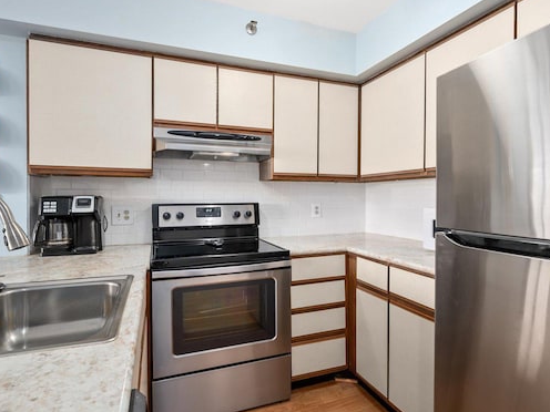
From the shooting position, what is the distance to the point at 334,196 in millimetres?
2845

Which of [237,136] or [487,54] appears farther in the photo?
[237,136]

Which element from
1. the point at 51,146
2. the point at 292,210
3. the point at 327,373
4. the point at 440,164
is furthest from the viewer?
the point at 292,210

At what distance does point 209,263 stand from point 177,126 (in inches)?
35.2

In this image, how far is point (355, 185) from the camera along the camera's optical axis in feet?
9.58

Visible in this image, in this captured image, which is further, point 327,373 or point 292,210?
point 292,210

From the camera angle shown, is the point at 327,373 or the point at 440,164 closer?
the point at 440,164

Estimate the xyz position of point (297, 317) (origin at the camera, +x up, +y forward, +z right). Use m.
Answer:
(-0.70, 2.06, 0.14)

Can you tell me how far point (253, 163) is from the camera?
2.56m

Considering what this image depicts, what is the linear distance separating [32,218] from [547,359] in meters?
2.38

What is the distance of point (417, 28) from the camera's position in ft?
6.13

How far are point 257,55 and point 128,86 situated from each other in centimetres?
83

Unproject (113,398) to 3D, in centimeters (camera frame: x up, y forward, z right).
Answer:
(-33, 57, -28)

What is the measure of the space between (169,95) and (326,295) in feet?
5.30

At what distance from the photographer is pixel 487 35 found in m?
1.57

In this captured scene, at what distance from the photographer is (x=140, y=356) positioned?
3.06 feet

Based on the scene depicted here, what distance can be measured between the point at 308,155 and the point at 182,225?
3.39 ft

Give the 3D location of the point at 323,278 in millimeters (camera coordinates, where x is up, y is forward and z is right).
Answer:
(-469, 2115, 312)

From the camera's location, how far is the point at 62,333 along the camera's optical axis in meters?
1.15

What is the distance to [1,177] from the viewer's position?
179 centimetres

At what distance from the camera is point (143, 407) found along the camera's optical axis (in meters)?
0.67

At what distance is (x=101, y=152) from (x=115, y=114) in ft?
0.79

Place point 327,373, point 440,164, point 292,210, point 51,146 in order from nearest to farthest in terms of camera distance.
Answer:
point 440,164 < point 51,146 < point 327,373 < point 292,210
